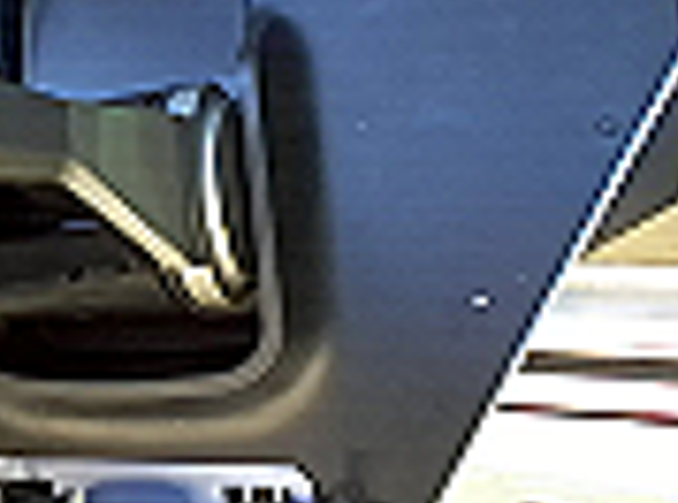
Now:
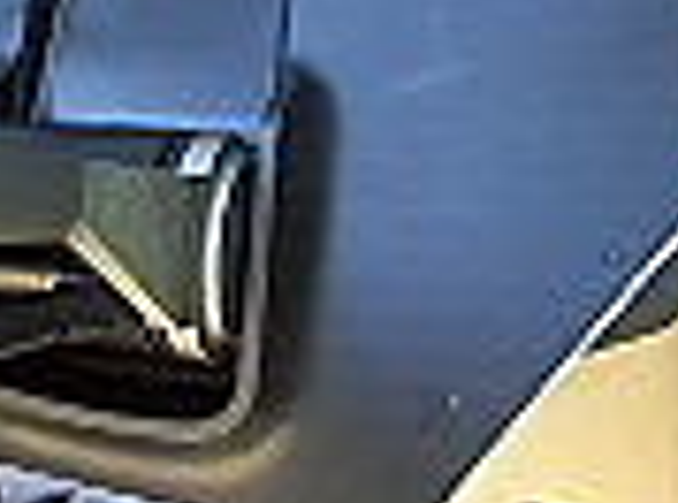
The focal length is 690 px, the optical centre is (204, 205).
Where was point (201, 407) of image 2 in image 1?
[232, 357]
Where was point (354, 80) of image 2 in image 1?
[320, 14]
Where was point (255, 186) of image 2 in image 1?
[243, 126]
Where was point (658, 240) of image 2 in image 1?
[646, 98]
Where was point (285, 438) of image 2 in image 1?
[321, 368]
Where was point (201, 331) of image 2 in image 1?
[215, 270]
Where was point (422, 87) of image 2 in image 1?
[387, 7]
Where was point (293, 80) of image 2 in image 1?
[261, 24]
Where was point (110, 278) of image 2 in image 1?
[112, 216]
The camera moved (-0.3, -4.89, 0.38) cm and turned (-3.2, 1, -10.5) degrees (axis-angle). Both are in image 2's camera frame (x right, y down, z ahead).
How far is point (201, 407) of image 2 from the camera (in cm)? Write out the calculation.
In image 1: (232, 357)
Lens distortion: small
Without the rotation = (232, 357) rotated by (3.2, -1, 10.5) degrees = (195, 319)
Shift in y = 319 - 407 = -88 px
Pixels from centre = 319 - 205 = 114 px
Depth = (focal length * move down - pixels from centre * move ahead) / shift = (690 * (-4.89) - 114 * 0.38) / (-88) = (-3374.1 - 43.32) / (-88) = -3417.42 / (-88) = 38.8 cm
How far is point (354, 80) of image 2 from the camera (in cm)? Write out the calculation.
In image 1: (320, 14)
Lens distortion: small
Without the rotation = (320, 14) rotated by (3.2, -1, 10.5) degrees = (346, -4)
Shift in y = -4 - 80 = -84 px
Pixels from centre = -4 - 205 = -209 px
Depth = (focal length * move down - pixels from centre * move ahead) / shift = (690 * (-4.89) - (-209) * 0.38) / (-84) = (-3374.1 - (-79.42)) / (-84) = -3294.68 / (-84) = 39.2 cm
